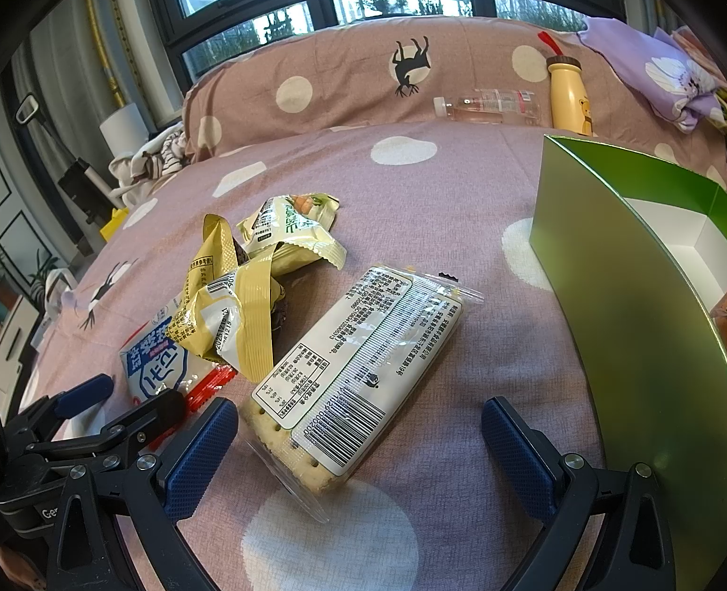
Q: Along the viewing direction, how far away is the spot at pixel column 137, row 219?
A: 33.0 centimetres
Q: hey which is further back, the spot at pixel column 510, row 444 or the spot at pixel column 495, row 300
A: the spot at pixel column 495, row 300
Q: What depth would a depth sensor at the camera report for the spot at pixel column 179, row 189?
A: 35.9 centimetres
